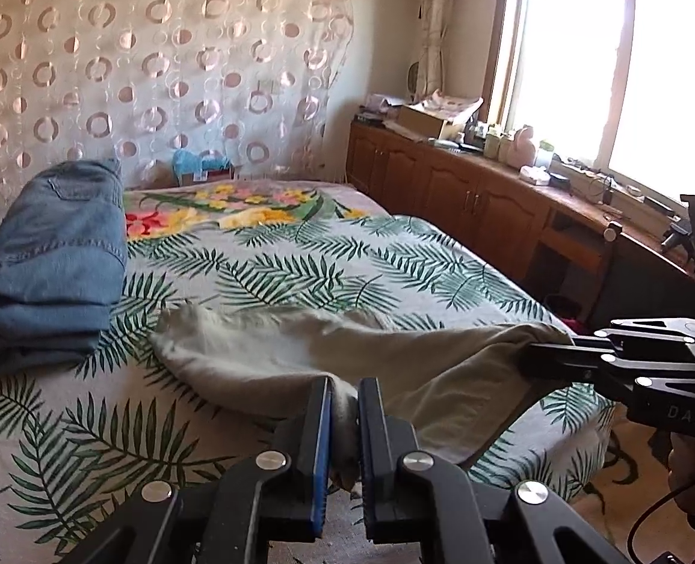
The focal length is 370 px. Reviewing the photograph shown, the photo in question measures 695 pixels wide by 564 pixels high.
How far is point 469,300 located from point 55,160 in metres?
2.124

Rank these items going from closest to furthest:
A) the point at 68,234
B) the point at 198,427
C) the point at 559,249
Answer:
the point at 198,427
the point at 68,234
the point at 559,249

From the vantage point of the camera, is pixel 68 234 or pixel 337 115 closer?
pixel 68 234

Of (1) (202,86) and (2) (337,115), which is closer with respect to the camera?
(1) (202,86)

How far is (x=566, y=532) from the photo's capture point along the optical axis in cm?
4.6

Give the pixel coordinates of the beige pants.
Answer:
[259, 359]

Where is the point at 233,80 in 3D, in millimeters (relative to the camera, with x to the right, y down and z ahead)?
(-630, -1135, 1811)

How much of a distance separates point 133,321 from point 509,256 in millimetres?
1542

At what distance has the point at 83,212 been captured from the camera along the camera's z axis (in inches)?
12.02

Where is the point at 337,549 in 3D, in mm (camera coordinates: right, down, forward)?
(-6, 157, 180)

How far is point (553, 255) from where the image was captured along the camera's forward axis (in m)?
1.457

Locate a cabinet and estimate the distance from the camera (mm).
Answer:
(475,208), 1665 mm

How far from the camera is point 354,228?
1.925 ft

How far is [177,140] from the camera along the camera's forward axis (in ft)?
6.016

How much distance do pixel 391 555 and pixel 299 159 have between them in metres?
2.292

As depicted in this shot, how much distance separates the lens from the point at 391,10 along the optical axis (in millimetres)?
1975

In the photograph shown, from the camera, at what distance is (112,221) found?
0.321 metres

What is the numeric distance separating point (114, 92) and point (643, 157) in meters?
2.669

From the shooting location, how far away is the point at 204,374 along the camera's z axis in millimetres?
231
